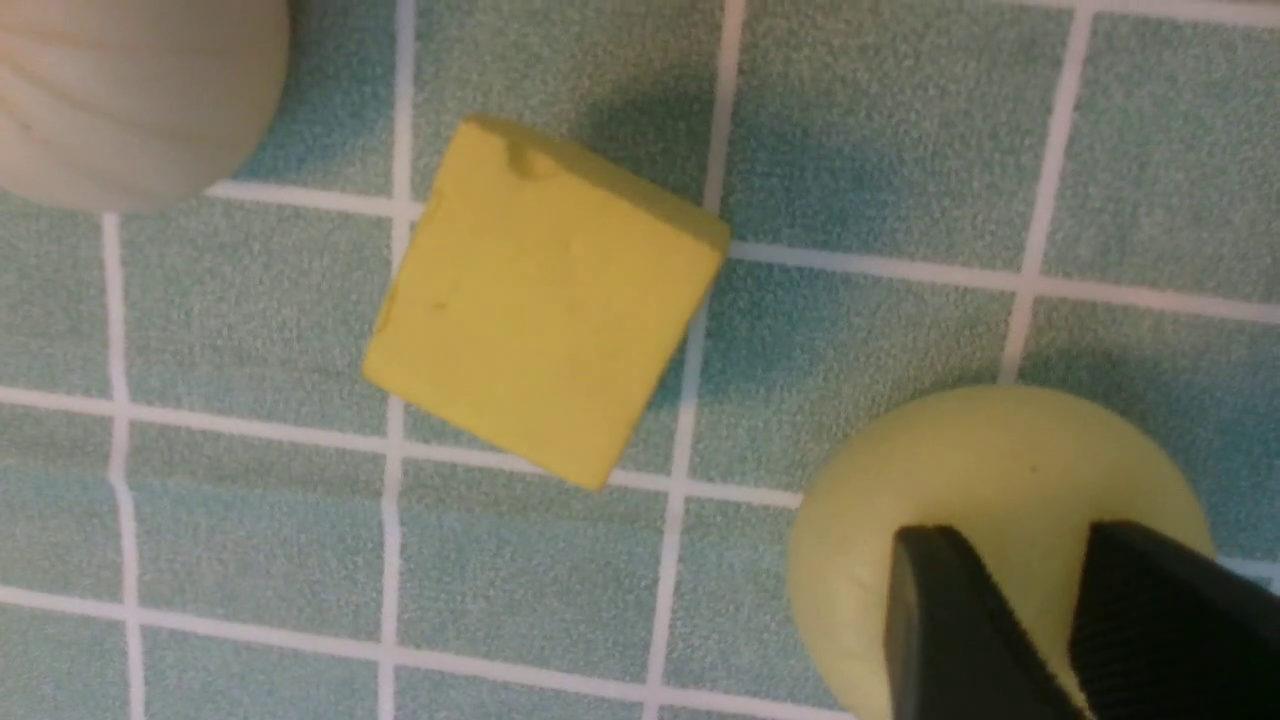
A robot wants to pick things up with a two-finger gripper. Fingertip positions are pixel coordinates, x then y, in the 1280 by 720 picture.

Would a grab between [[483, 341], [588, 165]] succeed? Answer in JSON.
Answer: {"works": false, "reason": "too_narrow"}

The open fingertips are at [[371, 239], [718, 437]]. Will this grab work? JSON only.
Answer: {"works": true}

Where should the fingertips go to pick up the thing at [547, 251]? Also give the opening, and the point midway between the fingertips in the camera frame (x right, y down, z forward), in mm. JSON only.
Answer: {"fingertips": [[402, 193], [745, 371]], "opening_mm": 58, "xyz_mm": [-13, -14, 138]}

